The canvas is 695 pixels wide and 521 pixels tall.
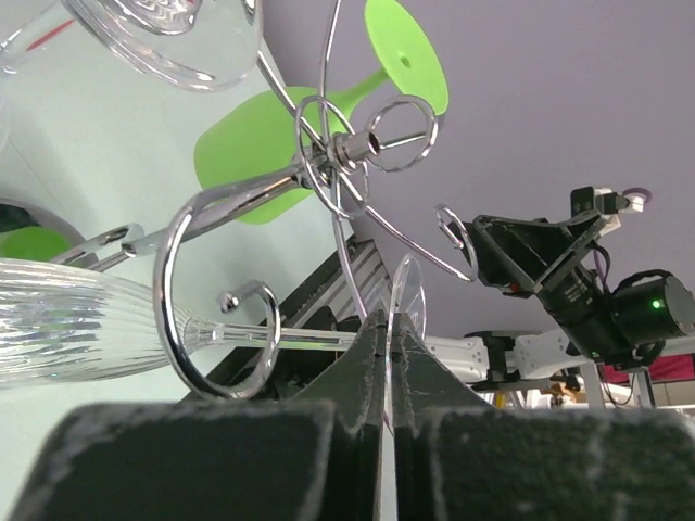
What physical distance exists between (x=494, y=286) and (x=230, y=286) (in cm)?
30.8

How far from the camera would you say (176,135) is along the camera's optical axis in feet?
1.829

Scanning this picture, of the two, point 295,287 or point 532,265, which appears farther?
point 295,287

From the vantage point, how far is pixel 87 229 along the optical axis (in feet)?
1.471

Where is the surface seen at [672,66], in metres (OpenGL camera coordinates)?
(0.425, 0.254, -0.565)

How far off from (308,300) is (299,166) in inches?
19.30

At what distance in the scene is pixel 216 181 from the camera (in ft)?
1.092

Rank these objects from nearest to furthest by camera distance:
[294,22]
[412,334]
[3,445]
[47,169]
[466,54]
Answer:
[412,334] → [3,445] → [47,169] → [466,54] → [294,22]

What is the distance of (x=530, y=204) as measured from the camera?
72.4 centimetres

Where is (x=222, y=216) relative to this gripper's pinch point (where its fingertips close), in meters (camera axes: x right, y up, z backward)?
(-0.070, 0.039, -0.071)

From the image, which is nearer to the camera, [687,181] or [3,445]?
[3,445]

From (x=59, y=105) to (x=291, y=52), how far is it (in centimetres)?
40.8

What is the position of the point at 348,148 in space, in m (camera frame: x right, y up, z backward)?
(0.001, 0.048, -0.202)

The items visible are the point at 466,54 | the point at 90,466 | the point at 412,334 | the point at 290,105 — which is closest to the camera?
the point at 90,466

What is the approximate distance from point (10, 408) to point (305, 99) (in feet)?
1.110

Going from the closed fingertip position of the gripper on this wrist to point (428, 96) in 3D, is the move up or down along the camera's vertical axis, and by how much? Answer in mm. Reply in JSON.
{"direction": "up", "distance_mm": 116}

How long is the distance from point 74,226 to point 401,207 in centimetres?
51.4

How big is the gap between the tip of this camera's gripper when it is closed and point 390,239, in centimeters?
72.3

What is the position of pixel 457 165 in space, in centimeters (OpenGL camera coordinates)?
(18.0, 15.4, -74.5)

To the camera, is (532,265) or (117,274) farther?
(117,274)

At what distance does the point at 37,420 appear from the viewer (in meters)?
0.383

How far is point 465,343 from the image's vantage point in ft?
2.193

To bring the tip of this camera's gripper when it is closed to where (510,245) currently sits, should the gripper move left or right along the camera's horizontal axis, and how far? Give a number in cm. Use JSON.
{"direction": "right", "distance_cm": 13.8}

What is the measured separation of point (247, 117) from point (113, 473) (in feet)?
1.024

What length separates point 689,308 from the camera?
39.7cm

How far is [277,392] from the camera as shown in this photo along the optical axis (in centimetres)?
57.2

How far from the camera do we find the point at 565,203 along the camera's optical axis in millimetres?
700
